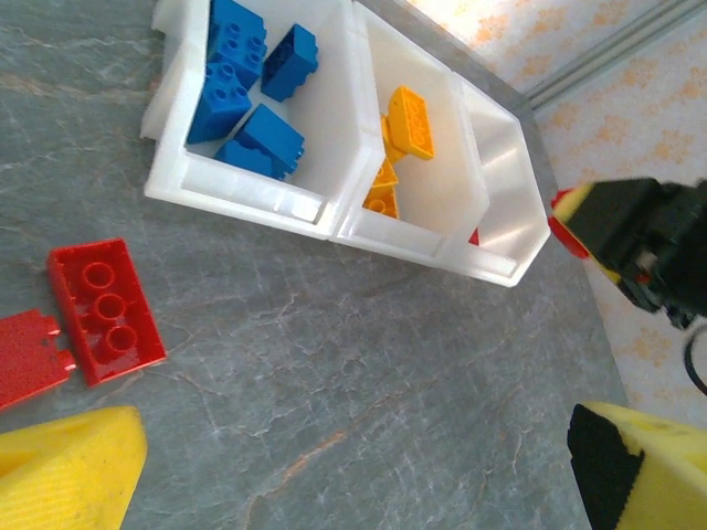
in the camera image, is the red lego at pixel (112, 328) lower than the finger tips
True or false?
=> False.
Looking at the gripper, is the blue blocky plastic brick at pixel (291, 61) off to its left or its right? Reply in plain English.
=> The blue blocky plastic brick at pixel (291, 61) lies to the gripper's left.
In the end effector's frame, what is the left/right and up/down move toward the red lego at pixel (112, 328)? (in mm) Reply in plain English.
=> Aligning the claw with the red lego at pixel (112, 328) in the gripper's own frame takes 111 mm left and 40 mm down.
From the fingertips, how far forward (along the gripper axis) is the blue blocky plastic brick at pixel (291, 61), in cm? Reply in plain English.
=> Along the tool axis, the blue blocky plastic brick at pixel (291, 61) sits beyond the tool tip by 27.7 cm.
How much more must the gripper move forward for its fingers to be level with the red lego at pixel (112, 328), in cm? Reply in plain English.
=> The forward distance from the fingertips along the gripper's pointing direction to the red lego at pixel (112, 328) is 9.5 cm.
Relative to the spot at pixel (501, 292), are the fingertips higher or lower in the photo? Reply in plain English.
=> The fingertips are lower in the photo.
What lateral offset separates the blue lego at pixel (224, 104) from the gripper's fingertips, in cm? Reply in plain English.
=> The side offset from the fingertips to the blue lego at pixel (224, 104) works out to 7.9 cm left.
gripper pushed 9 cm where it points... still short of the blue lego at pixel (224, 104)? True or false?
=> true
